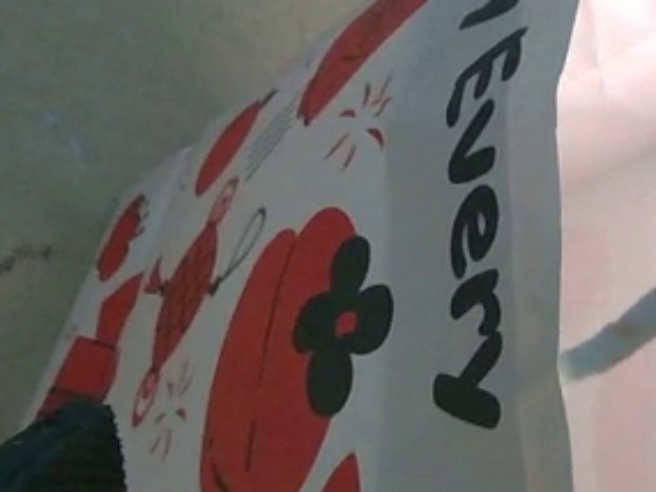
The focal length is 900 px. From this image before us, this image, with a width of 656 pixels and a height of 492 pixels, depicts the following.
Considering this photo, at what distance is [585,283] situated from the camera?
269mm

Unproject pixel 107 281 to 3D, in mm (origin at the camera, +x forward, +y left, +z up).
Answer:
(321, 74, -11)

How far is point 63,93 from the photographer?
37.4 cm

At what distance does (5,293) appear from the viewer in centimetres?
33.8

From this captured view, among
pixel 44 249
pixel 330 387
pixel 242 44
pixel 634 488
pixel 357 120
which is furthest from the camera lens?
pixel 242 44

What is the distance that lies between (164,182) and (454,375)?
0.218 m

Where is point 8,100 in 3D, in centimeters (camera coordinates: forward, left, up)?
(36.0, 12.2, 5.7)

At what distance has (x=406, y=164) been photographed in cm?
16.1

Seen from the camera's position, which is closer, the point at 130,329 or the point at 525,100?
the point at 525,100

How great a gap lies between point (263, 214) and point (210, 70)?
0.227m

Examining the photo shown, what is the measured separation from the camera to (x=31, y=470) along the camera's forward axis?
0.276 feet

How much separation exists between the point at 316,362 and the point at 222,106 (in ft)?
0.900

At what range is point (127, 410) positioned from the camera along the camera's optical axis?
0.242 meters

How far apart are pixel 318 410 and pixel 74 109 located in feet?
0.840

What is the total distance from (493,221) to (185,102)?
0.300m

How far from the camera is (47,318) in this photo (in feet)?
1.134

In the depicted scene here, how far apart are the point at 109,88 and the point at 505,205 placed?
29.2 centimetres

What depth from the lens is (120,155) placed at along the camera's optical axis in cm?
38.1

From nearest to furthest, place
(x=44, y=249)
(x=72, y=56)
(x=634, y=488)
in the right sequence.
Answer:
(x=634, y=488) → (x=44, y=249) → (x=72, y=56)

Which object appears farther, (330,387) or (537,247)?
(330,387)

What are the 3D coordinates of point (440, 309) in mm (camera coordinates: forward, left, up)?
(133, -17, -9)

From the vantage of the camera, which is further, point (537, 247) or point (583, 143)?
point (583, 143)

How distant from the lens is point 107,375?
273 millimetres
